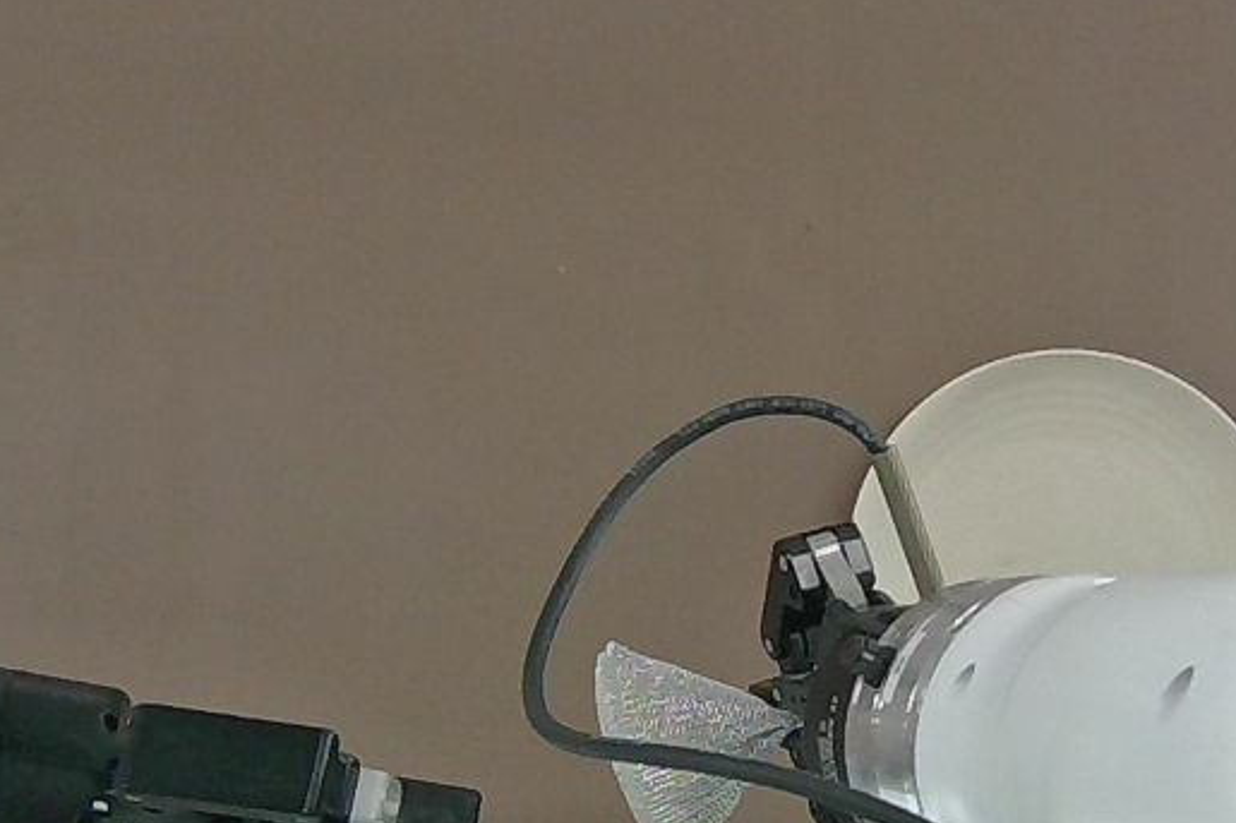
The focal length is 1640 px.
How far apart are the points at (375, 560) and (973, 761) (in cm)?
56.0
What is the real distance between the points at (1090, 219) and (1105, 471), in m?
0.14
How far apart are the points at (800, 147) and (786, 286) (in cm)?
7.6
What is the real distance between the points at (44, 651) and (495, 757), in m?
0.24
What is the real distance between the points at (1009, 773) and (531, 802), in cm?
54.4
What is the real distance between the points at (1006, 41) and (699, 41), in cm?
16.6
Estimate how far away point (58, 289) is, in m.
0.88
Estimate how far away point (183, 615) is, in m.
0.85
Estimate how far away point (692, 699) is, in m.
0.57
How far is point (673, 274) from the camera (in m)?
0.88
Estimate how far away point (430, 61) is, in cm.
88.9
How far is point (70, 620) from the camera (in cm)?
85.0
